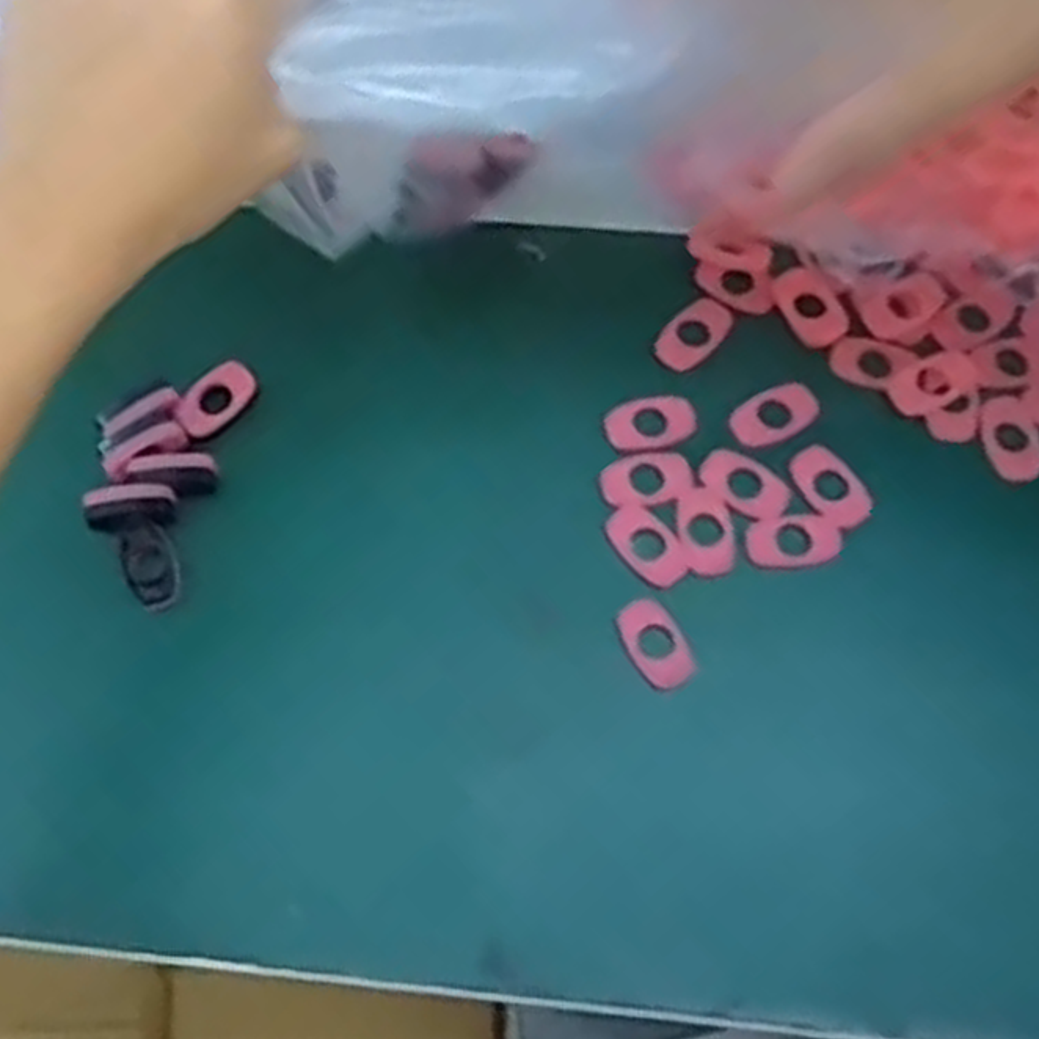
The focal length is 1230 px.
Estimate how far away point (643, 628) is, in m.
0.437
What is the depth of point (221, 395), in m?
0.469
